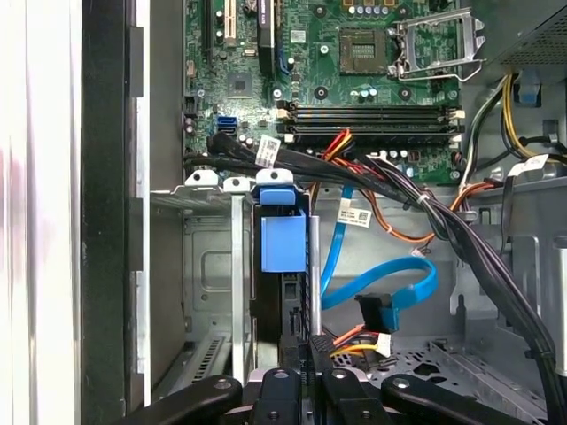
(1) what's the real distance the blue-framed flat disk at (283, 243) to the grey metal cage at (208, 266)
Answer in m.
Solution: Around 0.168 m, point to point.
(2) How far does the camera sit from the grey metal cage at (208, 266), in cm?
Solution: Looks like 31.7 cm.
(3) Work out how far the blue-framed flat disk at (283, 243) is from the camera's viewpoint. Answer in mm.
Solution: 166 mm or so.
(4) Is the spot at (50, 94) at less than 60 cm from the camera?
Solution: Yes.
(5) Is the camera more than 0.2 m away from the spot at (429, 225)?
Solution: Yes.
